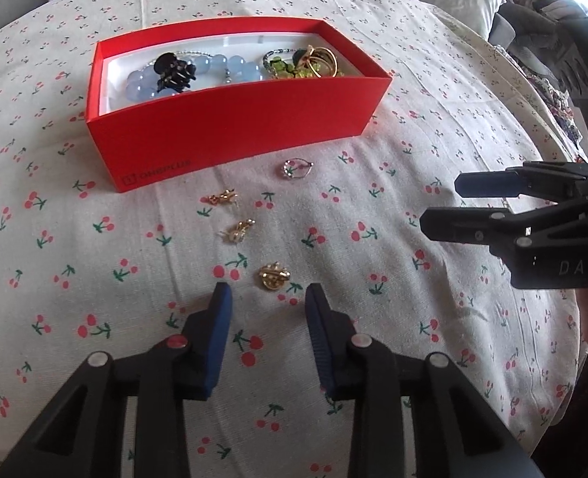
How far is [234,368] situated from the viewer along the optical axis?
0.106 m

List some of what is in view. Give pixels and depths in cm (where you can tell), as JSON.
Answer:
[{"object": "gold brooch", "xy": [274, 275], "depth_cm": 13.1}, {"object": "red box", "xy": [235, 126], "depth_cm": 12.8}, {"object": "bed", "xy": [62, 299], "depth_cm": 9.2}, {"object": "blue bead bracelet", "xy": [231, 67]}, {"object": "silver ring", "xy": [296, 168]}]

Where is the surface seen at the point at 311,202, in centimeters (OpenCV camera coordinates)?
(1.0, -2.1, 15.3)

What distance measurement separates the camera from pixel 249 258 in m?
0.132

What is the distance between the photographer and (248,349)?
111mm

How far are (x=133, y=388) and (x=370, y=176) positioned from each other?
0.571 feet

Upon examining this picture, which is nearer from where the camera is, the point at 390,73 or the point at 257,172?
the point at 257,172

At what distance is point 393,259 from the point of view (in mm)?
149

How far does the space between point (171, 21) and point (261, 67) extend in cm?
19.2

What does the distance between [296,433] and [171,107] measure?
0.155 m

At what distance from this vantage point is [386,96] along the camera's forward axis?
223 millimetres

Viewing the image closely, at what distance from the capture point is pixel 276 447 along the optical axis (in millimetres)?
91

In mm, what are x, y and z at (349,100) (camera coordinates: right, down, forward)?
(36, -85, 148)

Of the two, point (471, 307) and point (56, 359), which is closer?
point (56, 359)

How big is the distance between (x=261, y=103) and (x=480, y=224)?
0.408 ft

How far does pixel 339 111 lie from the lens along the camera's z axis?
15.5cm

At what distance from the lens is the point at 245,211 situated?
0.468 feet

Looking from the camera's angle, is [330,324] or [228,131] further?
[228,131]
